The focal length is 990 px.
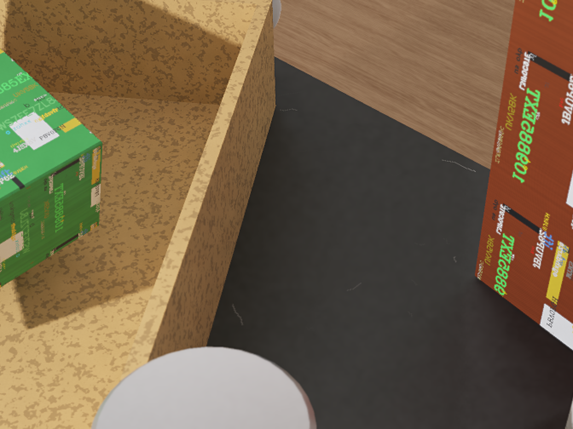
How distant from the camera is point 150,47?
599mm

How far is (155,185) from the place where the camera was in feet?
1.83

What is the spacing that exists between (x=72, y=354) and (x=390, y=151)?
225 millimetres

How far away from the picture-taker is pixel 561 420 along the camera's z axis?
0.43 metres

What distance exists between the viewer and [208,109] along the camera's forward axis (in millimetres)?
615

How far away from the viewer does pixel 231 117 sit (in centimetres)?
48.3

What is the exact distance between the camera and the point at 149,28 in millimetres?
590

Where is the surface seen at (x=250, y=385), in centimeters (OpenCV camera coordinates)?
(-1.1, 5.1, 29.5)

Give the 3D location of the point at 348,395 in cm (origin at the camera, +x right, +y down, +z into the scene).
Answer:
(2.8, 8.2, 44.6)

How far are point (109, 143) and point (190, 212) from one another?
0.582 ft

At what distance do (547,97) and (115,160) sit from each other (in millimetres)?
268

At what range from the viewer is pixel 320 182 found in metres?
0.56

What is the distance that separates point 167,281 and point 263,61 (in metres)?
0.20

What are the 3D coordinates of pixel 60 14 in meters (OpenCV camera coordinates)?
(-0.134, -0.119, 0.594)

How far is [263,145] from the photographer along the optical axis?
58.6 cm

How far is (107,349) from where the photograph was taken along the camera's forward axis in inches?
18.35
